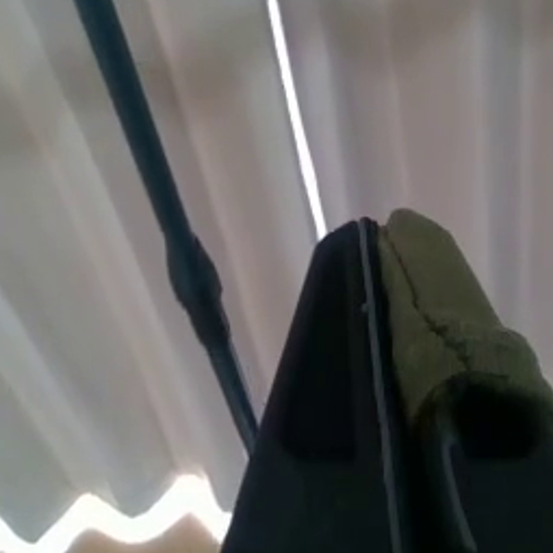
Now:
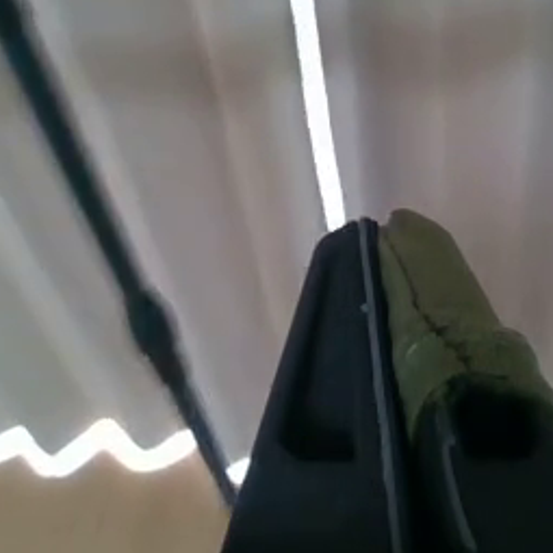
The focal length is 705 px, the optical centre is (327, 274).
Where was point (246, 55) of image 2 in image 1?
[218, 52]
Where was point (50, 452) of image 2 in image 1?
[32, 540]
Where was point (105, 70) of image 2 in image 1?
[80, 86]
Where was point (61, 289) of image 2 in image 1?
[39, 342]
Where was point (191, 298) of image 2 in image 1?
[178, 325]
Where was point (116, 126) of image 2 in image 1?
[93, 145]
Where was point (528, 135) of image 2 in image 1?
[486, 95]
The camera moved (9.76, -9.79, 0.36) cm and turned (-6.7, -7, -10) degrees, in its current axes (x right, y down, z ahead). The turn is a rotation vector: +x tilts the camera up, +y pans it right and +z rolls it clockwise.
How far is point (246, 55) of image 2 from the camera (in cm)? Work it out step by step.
In image 1: (218, 52)
Lens distortion: small
Corrected for the turn = (218, 52) rotated by (6.7, 7, 10) degrees = (351, -49)
Parallax in x = 351 - 246 = 105 px
Pixels from centre = 351 - 327 = 24 px
Depth = (focal length * move right - pixels from centre * move ahead) / parallax = (705 * 9.76 - 24 * 0.36) / 105 = (6880.8 - 8.64) / 105 = 6872.16 / 105 = 65.4 cm
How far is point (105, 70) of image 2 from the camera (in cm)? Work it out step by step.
In image 1: (80, 86)
Lens distortion: small
Corrected for the turn = (80, 86) rotated by (6.7, 7, 10) degrees = (208, -31)
Parallax in x = 208 - 105 = 103 px
Pixels from centre = 208 - 327 = -119 px
Depth = (focal length * move right - pixels from centre * move ahead) / parallax = (705 * 9.76 - (-119) * 0.36) / 103 = (6880.8 - (-42.84)) / 103 = 6923.64 / 103 = 67.2 cm
